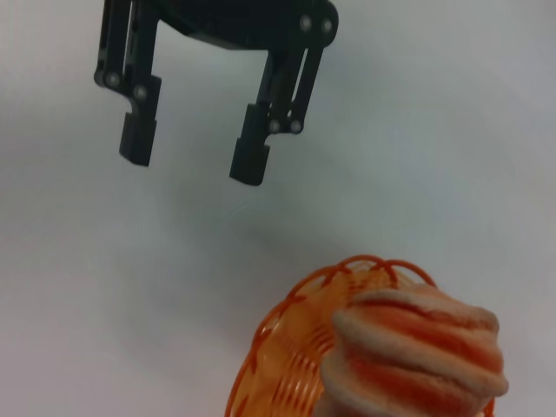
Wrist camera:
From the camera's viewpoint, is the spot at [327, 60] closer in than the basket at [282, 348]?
No
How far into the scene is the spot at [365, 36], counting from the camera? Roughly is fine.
About 38 centimeters
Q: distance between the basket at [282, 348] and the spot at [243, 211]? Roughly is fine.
About 9 centimeters
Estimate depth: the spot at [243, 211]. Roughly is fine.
About 31 centimeters
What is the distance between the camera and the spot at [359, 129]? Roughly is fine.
About 35 centimeters
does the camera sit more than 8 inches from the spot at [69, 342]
Yes
